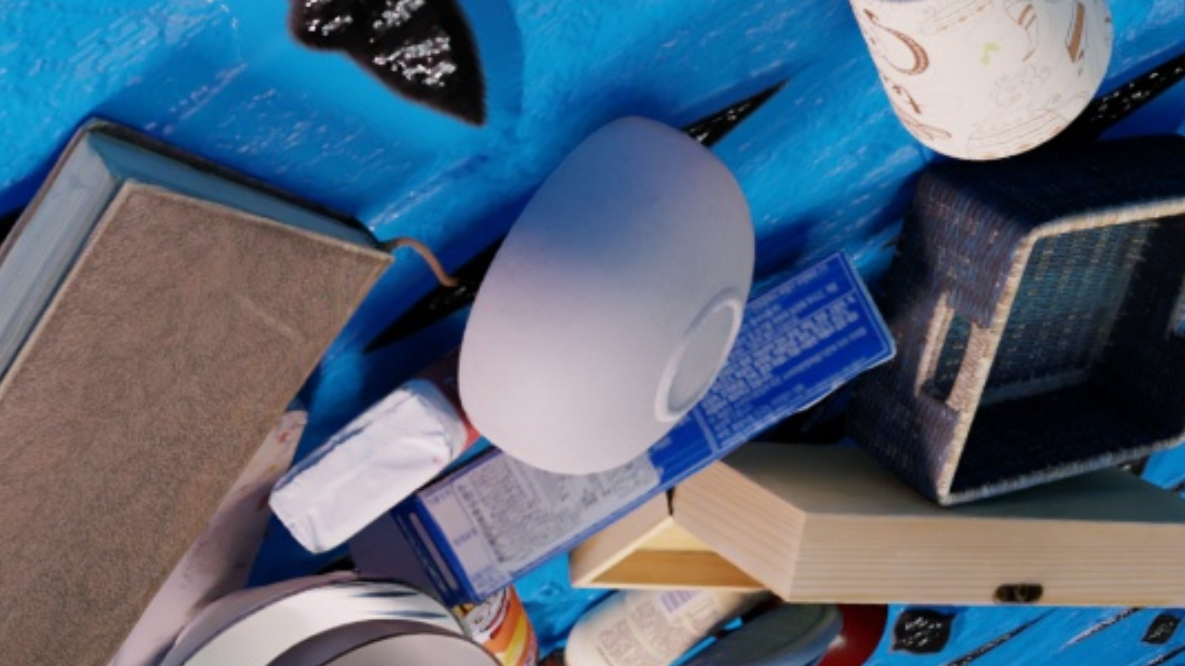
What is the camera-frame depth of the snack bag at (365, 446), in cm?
81.1
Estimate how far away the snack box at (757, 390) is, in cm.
88.2
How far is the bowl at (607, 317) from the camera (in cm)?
75.3
